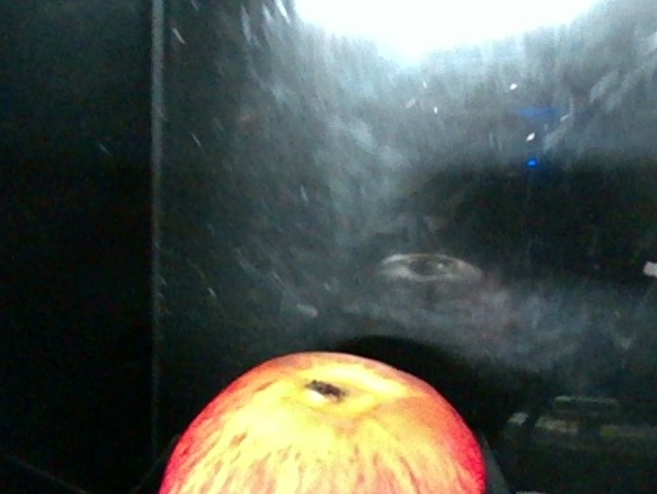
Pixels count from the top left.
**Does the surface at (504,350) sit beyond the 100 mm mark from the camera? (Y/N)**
Y

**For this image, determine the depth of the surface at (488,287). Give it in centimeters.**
The camera is 15.4 cm from the surface at (488,287).

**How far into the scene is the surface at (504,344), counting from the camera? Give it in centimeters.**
It's roughly 15.7 cm from the lens.

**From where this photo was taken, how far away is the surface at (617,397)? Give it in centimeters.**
Looks like 15.0 cm.

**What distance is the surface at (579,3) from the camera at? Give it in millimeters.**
I'd estimate 130 mm.

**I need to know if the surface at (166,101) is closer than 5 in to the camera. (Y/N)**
N

